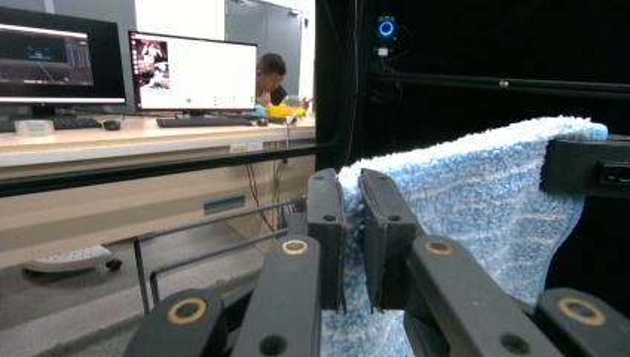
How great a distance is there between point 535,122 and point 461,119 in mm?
1211

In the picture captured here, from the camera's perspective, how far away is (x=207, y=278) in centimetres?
161.6

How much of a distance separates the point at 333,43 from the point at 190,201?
93.1cm

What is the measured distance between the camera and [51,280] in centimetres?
151.4

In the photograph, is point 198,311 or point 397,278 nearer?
point 198,311

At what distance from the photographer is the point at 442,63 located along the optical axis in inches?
50.03

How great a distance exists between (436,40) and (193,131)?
108.1cm

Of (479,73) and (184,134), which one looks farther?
(184,134)

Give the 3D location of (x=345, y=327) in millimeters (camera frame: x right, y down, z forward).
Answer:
(9, 43, 92)

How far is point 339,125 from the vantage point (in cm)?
148.3

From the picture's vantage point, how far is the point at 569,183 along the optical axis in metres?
0.139

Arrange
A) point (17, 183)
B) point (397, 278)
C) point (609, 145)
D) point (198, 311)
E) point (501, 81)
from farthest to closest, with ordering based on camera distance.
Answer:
1. point (501, 81)
2. point (17, 183)
3. point (609, 145)
4. point (397, 278)
5. point (198, 311)

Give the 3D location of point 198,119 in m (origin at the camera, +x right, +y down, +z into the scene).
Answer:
(-0.585, -0.295, 1.610)

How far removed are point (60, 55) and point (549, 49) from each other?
5.966ft

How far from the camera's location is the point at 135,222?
4.371 ft

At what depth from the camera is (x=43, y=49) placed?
128.9 cm

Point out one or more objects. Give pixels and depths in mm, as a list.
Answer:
- wooden desk (112,149): 1149 mm

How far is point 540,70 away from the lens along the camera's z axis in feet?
3.358
